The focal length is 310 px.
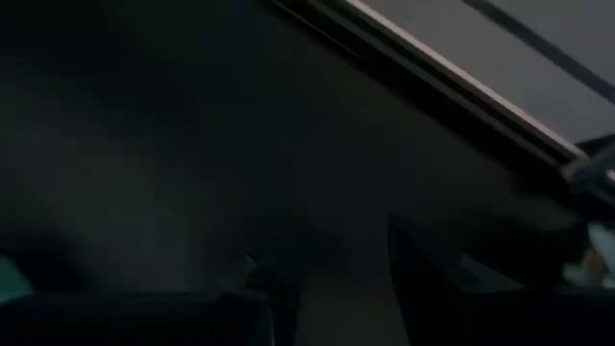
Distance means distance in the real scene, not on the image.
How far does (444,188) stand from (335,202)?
8.0cm

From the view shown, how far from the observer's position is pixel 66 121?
200 millimetres

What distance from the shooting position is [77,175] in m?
0.196

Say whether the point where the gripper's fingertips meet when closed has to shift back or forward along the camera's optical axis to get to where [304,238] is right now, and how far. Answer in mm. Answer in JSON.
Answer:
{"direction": "forward", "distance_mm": 97}

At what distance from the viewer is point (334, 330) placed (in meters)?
0.200

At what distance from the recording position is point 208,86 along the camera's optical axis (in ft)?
0.709

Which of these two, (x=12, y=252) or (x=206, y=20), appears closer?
(x=12, y=252)

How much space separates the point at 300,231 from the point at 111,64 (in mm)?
169

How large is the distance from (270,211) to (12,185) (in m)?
0.158

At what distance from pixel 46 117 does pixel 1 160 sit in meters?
0.035

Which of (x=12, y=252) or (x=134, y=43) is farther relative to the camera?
(x=134, y=43)

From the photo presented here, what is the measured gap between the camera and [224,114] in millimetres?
214

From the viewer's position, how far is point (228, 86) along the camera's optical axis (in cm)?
21.8

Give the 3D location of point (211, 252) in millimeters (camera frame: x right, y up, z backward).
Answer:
(-62, -49, -198)

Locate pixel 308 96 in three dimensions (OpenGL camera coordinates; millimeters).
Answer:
(-1, 55, -224)

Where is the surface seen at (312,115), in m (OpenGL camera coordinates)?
(0.002, 0.041, -0.222)

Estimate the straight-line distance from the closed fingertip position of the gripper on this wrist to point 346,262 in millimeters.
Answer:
107

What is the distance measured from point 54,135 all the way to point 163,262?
0.353ft

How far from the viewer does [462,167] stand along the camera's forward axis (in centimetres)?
22.9

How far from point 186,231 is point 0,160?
121mm

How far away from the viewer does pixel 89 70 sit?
20.8cm

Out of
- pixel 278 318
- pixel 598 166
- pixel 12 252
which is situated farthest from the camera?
pixel 598 166

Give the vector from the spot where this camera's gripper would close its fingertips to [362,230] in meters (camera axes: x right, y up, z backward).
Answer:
(0.025, -0.019, -0.103)

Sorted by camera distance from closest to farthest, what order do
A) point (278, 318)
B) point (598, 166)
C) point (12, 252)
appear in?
point (278, 318) → point (12, 252) → point (598, 166)

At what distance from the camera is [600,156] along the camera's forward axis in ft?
0.698

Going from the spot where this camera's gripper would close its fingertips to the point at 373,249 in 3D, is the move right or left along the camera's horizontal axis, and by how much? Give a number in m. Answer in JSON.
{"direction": "right", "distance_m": 0.032}

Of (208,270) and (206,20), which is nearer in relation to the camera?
(208,270)
